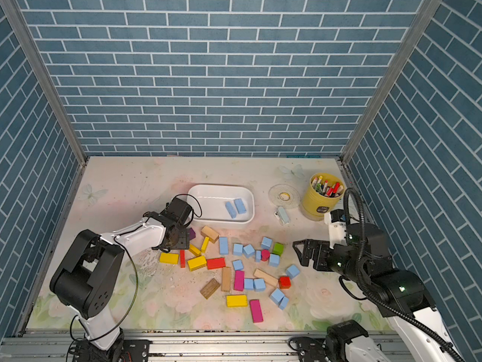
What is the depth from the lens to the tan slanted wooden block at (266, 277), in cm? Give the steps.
Physical size ≈ 8.5 cm
Opposite edges: (253, 271), (278, 283)
Size in the image = √((278 − 253)² + (283 − 271)²) = 28 px
Focal length ≈ 280 px
Depth = focal length × physical size ÷ size in the image = 280 × 8.5 ÷ 28 = 85.0 cm
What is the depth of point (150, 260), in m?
0.931
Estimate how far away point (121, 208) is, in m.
1.077
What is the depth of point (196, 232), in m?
0.988
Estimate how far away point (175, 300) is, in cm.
85.0
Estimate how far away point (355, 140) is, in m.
1.183
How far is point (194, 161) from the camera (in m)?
1.240
